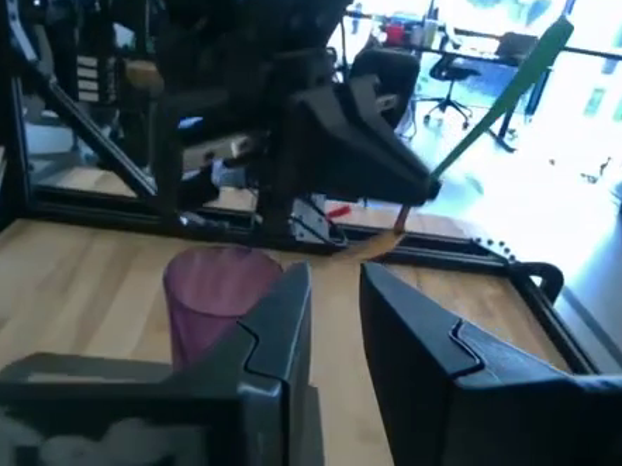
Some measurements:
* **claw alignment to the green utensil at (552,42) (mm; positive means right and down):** 81, -55
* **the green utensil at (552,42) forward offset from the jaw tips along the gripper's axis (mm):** 82
